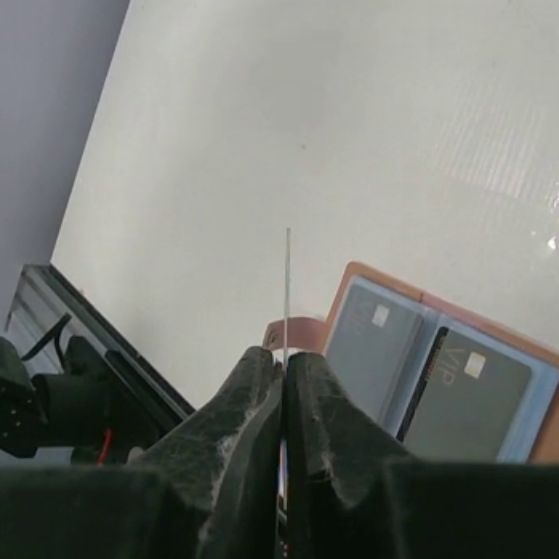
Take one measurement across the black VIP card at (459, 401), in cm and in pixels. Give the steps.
Physical size ≈ 5.2 cm
Opposite edges: (416, 385), (512, 422)
Apparent size = √((512 - 416)² + (422 - 385)²) = 103 px
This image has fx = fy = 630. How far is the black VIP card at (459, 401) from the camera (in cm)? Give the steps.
Distance = focal length · physical size / apparent size = 630 · 5.2 / 103 = 31.8 cm
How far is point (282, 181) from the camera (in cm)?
43.9
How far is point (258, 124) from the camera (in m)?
0.470
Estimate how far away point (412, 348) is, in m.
0.330
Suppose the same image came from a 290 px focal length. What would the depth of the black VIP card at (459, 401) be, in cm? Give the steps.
Distance = focal length · physical size / apparent size = 290 · 5.2 / 103 = 14.6 cm
